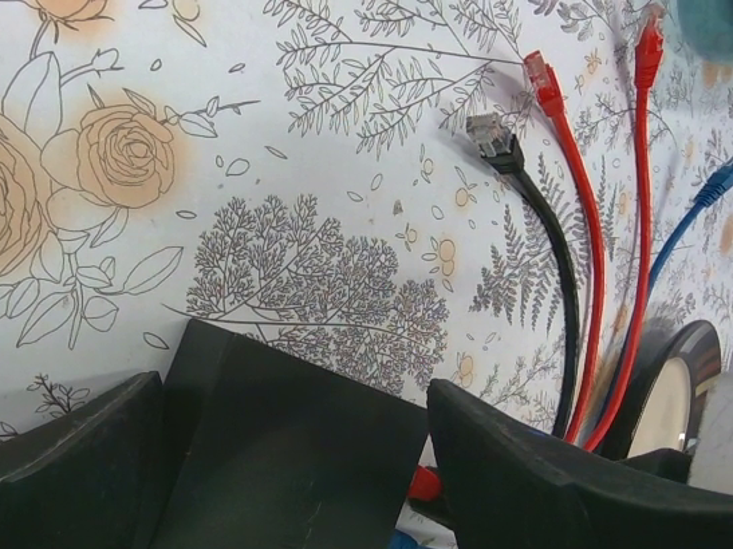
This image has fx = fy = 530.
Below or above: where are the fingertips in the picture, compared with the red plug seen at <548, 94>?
Below.

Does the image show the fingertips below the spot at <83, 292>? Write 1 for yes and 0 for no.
1.

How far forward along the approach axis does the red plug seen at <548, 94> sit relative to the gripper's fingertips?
6.2 in.

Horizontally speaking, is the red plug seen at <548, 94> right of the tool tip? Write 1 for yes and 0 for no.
1

